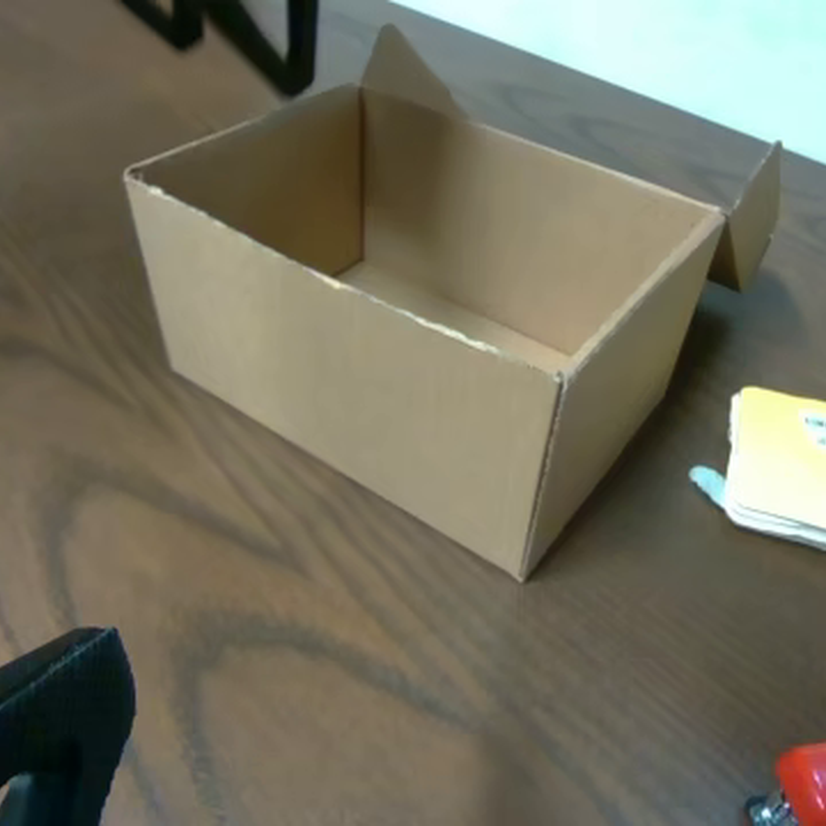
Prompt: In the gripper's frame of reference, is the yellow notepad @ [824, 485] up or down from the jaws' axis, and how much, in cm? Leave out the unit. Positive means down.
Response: 8

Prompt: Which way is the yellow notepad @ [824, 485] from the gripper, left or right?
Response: right

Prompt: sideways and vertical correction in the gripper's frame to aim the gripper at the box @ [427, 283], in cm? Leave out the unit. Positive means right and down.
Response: [-3, 4]

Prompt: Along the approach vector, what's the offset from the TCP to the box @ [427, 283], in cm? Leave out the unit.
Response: 33

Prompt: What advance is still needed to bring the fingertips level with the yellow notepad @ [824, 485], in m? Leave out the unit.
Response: 0.19

